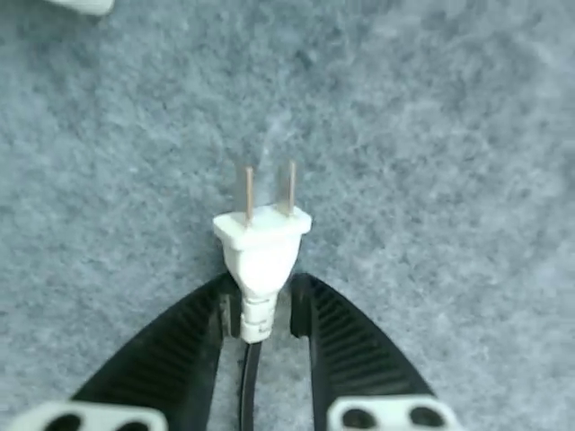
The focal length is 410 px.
Can you tell how far the surface at (556, 189) is from the camera?
A: 0.124 m
B: 0.273 m
Answer: A
What's the depth of the surface at (207, 35) in this frame?
A: 0.163 m
B: 0.112 m
C: 0.077 m
D: 0.053 m
Answer: B
Does the camera see the surface at (101, 413) from a shorter distance than the surface at (232, 321)?
A: Yes
B: No
Answer: A
What is the depth value of the surface at (478, 65)?
A: 0.498 m
B: 0.114 m
C: 0.239 m
Answer: B
Compute the depth of the surface at (139, 48) in camera coordinates.
A: 0.056 m
B: 0.113 m
C: 0.028 m
D: 0.228 m
Answer: B
the depth at the surface at (412, 197)?
A: 0.123 m
B: 0.065 m
Answer: A
